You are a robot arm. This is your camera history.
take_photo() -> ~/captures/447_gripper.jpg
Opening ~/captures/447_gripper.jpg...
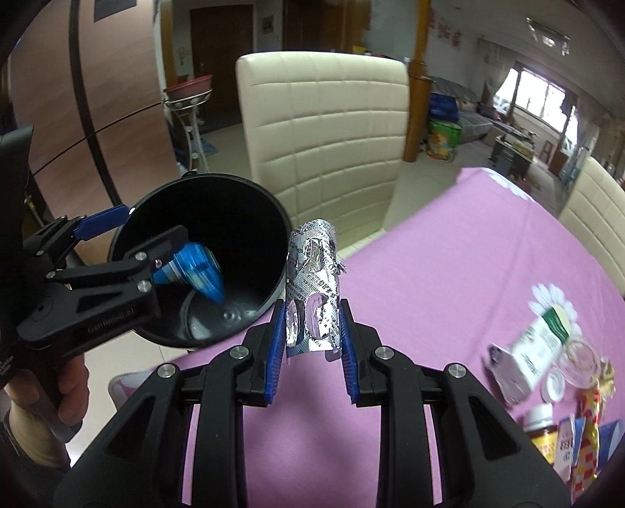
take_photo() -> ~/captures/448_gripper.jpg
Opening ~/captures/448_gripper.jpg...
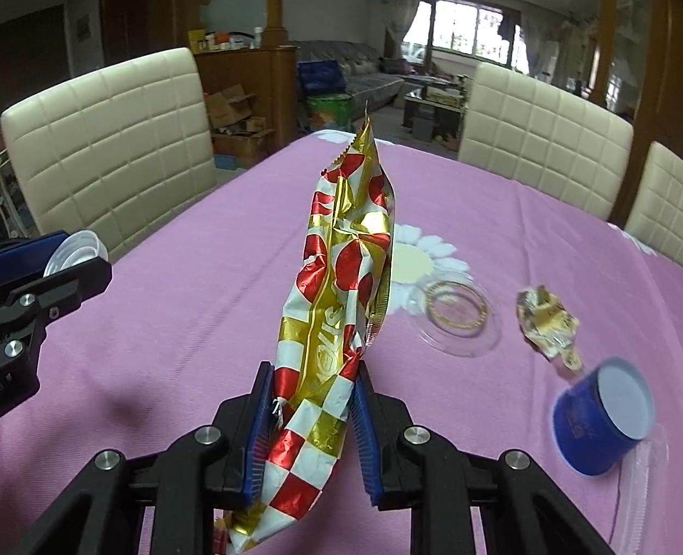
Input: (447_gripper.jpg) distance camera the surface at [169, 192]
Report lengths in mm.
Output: Roughly 268 millimeters.
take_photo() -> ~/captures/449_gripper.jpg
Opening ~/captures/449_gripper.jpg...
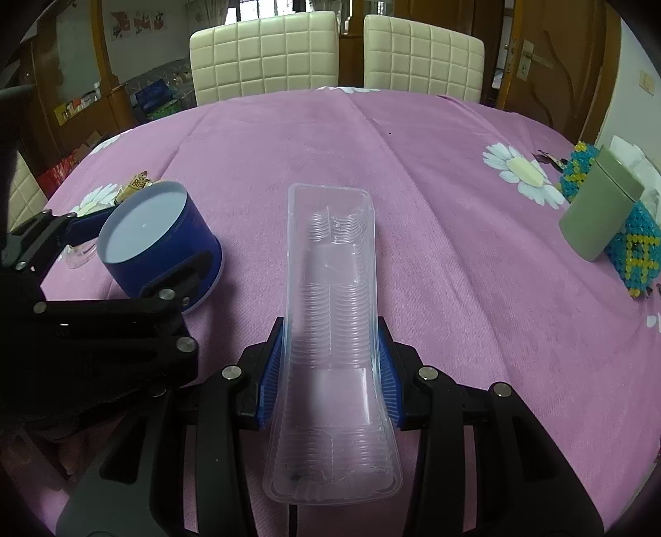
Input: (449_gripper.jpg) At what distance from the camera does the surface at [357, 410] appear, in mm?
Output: Roughly 101 millimeters.
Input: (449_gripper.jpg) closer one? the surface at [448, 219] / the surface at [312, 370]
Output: The surface at [312, 370].
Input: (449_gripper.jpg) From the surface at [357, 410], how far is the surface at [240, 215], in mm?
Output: Roughly 159 millimeters.
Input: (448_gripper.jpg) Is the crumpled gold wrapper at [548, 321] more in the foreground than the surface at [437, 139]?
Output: Yes.
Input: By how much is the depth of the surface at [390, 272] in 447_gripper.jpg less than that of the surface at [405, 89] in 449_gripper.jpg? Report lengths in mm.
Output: 328 millimeters.
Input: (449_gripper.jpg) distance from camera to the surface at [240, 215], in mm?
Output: Roughly 188 millimeters.
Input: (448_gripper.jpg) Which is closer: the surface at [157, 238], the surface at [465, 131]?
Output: The surface at [157, 238].
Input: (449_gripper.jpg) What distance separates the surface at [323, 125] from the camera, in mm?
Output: Roughly 292 millimeters.
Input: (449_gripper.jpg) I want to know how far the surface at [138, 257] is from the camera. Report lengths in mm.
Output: Roughly 100 millimeters.
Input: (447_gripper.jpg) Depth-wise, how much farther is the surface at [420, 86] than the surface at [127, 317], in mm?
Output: Roughly 1465 millimeters.
